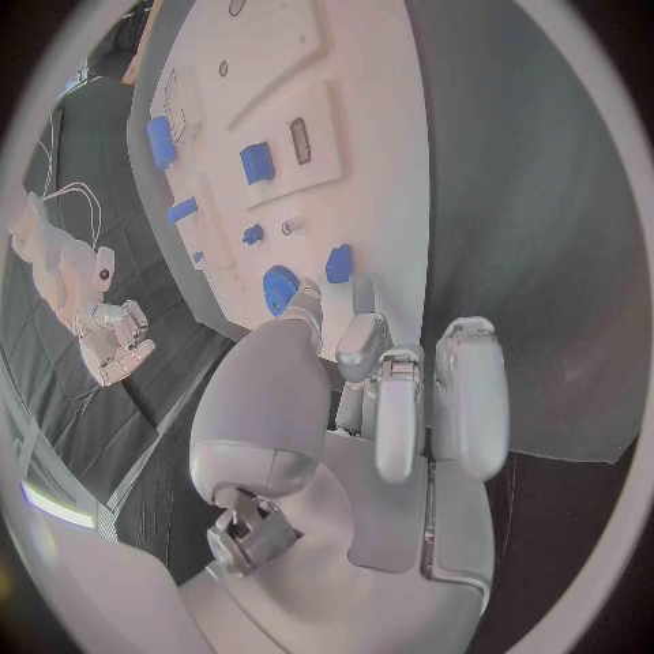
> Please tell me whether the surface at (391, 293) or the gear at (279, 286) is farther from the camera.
the gear at (279, 286)
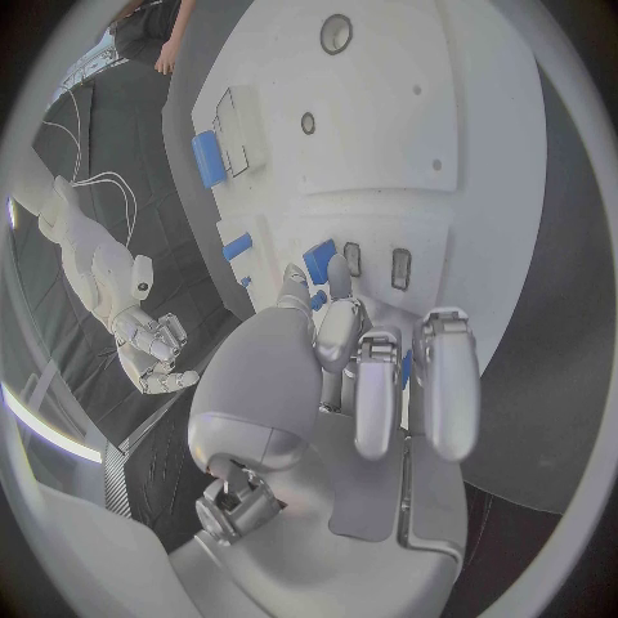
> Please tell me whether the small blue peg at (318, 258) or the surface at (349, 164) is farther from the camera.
the small blue peg at (318, 258)
